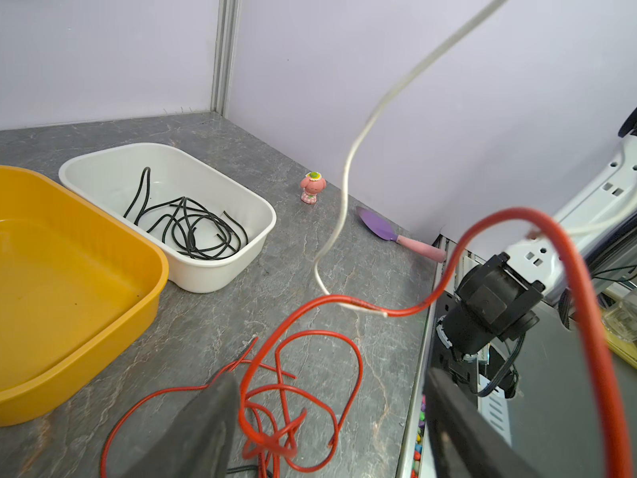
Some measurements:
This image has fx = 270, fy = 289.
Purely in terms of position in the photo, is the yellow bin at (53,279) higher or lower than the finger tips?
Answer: higher
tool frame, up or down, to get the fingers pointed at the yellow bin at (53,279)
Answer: down
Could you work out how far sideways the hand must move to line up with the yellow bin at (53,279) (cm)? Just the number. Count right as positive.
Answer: -28.3
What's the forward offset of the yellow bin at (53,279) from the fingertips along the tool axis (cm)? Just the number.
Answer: 17.4
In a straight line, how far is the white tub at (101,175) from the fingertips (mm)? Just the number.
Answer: 431
